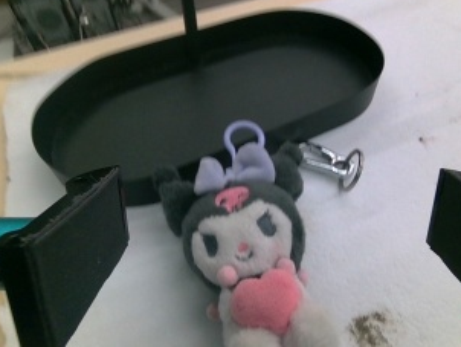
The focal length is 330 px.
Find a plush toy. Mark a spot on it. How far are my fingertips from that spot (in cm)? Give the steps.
Where the fingertips would meet: pixel (272, 185), depth ≈ 11.4 cm
Plush toy: pixel (231, 213), depth ≈ 16.4 cm
Ahead = object depth − fingertip depth = 16.4 − 11.4 = 5.0 cm
Right of the fingertips ≈ -1.6 cm
Down from the fingertips ≈ 1.7 cm
Straight-line distance = √(ahead² + right² + down²) = √(5.0² + (-1.6)² + 1.7²) = 5.5 cm
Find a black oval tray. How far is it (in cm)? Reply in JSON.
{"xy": [278, 68], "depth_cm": 32.7}
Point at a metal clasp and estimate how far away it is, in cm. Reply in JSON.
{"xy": [338, 165], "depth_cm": 24.6}
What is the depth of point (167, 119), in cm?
28.2
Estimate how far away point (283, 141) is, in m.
0.247
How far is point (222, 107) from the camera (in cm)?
29.0
